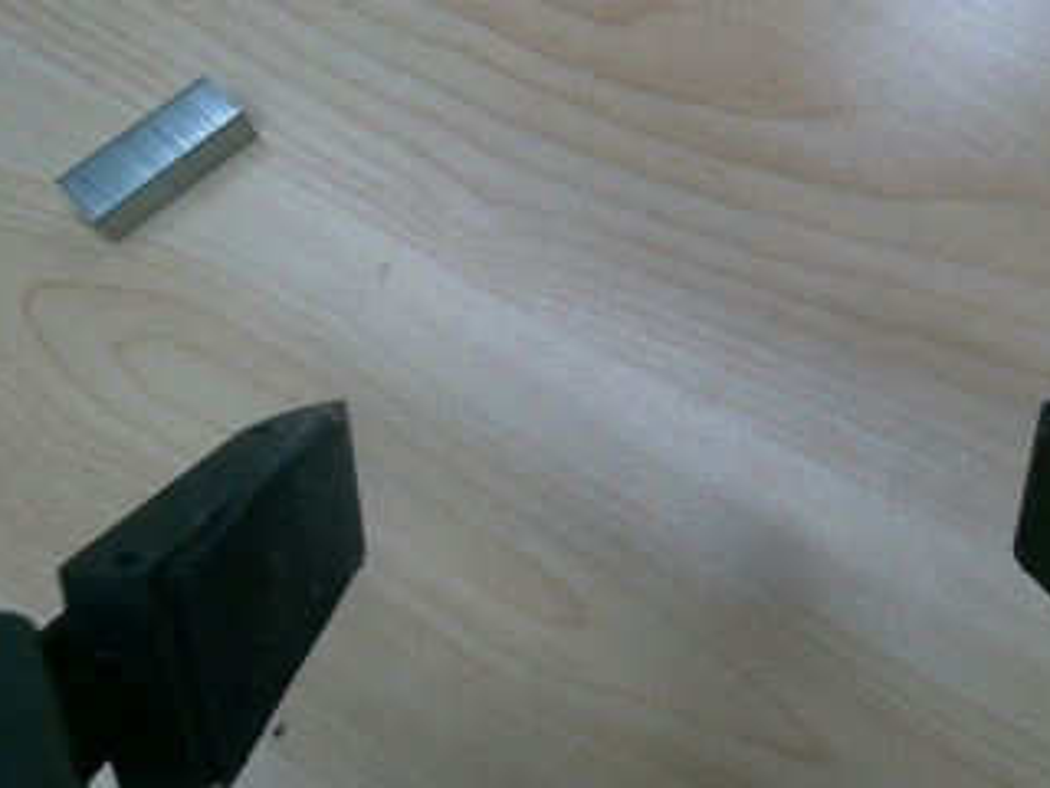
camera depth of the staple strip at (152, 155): 0.141 meters
